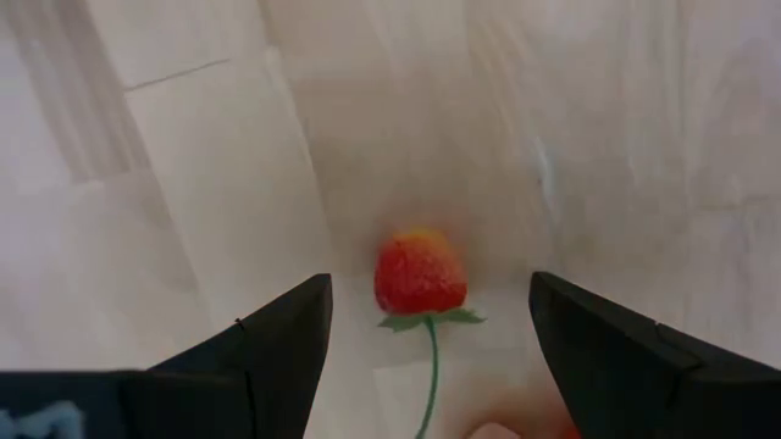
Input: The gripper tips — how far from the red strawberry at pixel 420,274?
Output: 0.012m
